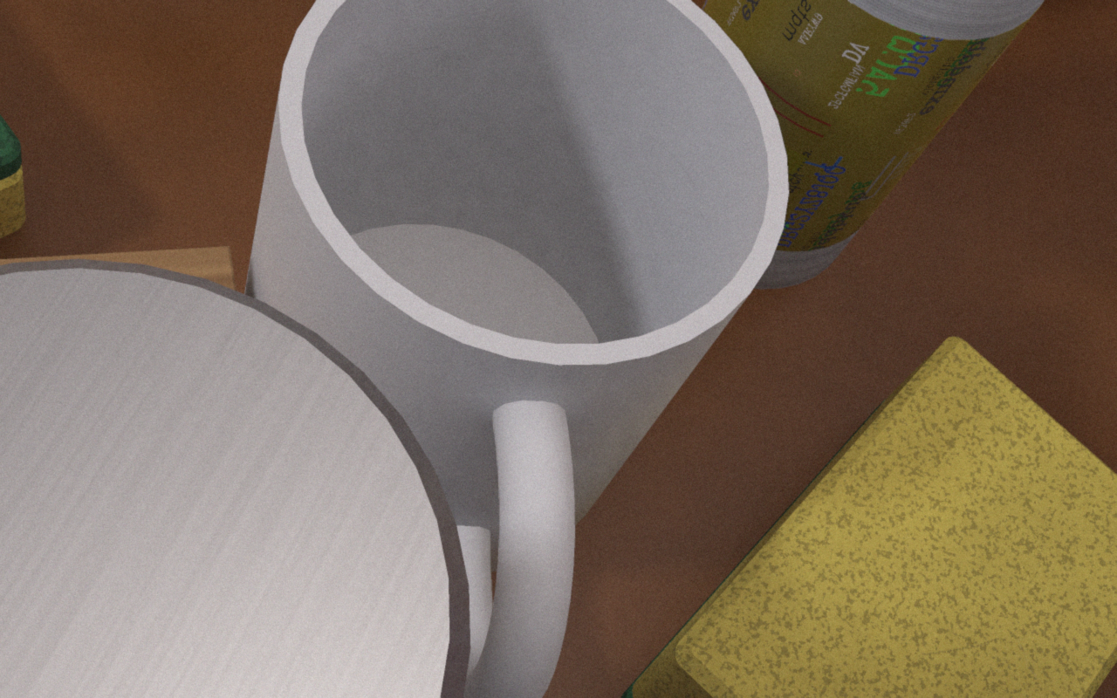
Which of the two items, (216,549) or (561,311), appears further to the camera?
(561,311)

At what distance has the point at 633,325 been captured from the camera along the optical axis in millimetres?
277

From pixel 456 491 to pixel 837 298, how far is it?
115 mm

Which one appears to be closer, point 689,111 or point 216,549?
point 216,549

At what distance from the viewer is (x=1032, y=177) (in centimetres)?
34.7

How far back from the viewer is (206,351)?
120mm

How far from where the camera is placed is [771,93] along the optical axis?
0.875 feet

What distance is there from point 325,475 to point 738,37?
169 millimetres

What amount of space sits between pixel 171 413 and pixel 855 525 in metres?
0.162

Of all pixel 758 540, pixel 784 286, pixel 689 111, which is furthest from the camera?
pixel 784 286

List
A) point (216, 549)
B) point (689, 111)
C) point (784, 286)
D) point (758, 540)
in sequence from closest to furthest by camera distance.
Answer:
point (216, 549) → point (689, 111) → point (758, 540) → point (784, 286)

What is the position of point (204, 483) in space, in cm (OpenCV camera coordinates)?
(-2.6, 1.0, 11.5)

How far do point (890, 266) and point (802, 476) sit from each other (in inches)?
2.19

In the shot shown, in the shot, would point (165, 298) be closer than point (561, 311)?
Yes

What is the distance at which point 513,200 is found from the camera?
0.285 metres

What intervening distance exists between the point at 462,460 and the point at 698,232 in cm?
5.5

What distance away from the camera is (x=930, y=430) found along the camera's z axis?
0.269 metres

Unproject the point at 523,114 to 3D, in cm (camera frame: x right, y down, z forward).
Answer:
(-0.6, -4.0, 26.4)

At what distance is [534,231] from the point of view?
0.952 feet

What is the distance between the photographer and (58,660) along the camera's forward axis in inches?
4.20

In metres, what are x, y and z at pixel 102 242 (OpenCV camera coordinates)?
(-0.082, -0.019, 0.281)

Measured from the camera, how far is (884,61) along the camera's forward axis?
25.0 centimetres

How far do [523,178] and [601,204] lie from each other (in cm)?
1.6
